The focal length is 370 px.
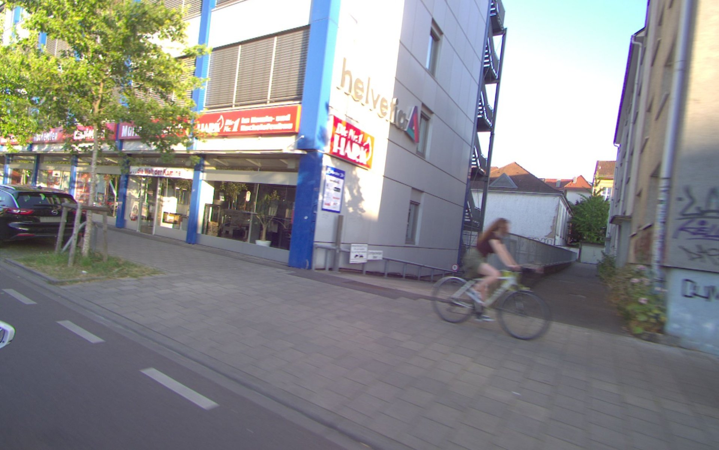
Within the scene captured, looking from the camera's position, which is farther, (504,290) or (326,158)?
(326,158)

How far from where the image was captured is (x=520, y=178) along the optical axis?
176ft

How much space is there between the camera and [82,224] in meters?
8.14

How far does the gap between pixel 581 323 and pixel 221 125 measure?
1086cm

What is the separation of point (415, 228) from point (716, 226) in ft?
35.7

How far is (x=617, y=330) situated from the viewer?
6587 mm

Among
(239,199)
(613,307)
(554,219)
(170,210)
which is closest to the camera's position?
(613,307)

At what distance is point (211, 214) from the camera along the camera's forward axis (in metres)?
13.3

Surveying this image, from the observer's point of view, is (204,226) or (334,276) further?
(204,226)

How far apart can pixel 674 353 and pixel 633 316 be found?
107cm

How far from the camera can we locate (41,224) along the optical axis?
340 inches

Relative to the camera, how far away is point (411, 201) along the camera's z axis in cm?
1521

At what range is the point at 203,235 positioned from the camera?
1270 cm

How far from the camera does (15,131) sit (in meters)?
12.5

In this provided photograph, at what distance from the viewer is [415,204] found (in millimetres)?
15781

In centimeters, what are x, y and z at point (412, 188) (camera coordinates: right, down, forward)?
(210, -183, 1495)

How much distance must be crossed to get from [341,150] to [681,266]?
774 cm

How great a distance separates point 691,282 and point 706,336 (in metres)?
0.80

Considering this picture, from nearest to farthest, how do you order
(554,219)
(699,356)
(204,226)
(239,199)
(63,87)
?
(699,356) → (63,87) → (204,226) → (239,199) → (554,219)

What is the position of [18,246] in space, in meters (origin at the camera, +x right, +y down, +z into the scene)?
(-8.77, 0.28, 9.46)

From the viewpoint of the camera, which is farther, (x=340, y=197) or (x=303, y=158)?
(x=340, y=197)

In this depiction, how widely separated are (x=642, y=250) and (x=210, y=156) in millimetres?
13312

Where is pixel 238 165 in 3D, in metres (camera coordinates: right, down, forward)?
(-4.56, -2.50, 13.77)
